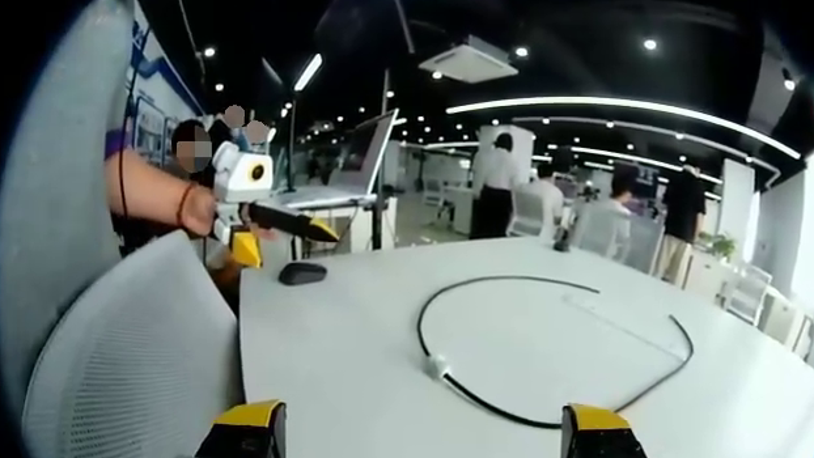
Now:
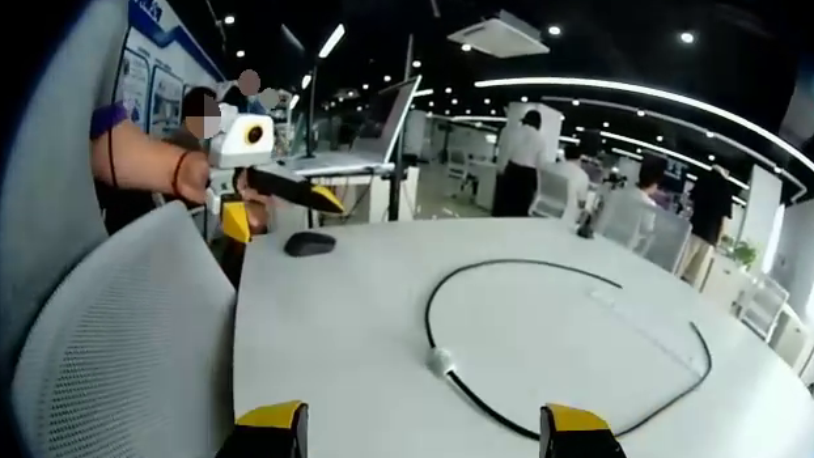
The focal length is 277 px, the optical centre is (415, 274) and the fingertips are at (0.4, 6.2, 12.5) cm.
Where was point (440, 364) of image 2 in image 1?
[436, 369]
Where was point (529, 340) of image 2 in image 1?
[515, 344]
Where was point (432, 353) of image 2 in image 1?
[428, 361]
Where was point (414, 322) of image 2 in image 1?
[408, 336]
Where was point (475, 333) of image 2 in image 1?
[465, 341]
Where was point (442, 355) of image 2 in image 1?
[437, 361]
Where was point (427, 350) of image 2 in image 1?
[422, 358]
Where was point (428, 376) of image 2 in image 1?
[425, 380]
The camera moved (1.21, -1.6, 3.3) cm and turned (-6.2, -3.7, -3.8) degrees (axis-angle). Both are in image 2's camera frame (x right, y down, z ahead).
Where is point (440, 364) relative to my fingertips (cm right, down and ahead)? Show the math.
Match in image 1: (436, 369)
Lens distortion: small
Corrected for the turn = (436, 369) rotated by (6.2, 3.7, 3.8) degrees = (448, 339)
Shift in y = 339 - 364 = -25 px
Pixels from centre = 339 - 274 = 65 px
Depth = (focal length * move down - pixels from centre * move ahead) / shift = (277 * (-1.6) - 65 * 3.3) / (-25) = (-443.2 - 214.5) / (-25) = -657.7 / (-25) = 26.3 cm
Right of the camera ≈ 2.5 cm
Down from the camera ≈ 8.9 cm
From the fingertips = (right, down, depth) - fingertips = (2.5, 8.9, 26.3) - (0.4, 6.2, 12.5) = (2.1, 2.7, 13.8) cm
Between the fingers? no
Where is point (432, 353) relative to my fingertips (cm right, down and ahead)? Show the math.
Match in image 1: (428, 361)
Lens distortion: small
Corrected for the turn = (428, 361) rotated by (6.2, 3.7, 3.8) degrees = (441, 331)
Shift in y = 331 - 353 = -22 px
Pixels from centre = 331 - 274 = 57 px
Depth = (focal length * move down - pixels from centre * move ahead) / shift = (277 * (-1.6) - 57 * 3.3) / (-22) = (-443.2 - 188.1) / (-22) = -631.3 / (-22) = 28.7 cm
Right of the camera ≈ 1.8 cm
Down from the camera ≈ 8.5 cm
From the fingertips = (right, down, depth) - fingertips = (1.8, 8.5, 28.7) - (0.4, 6.2, 12.5) = (1.4, 2.3, 16.2) cm
Between the fingers? no
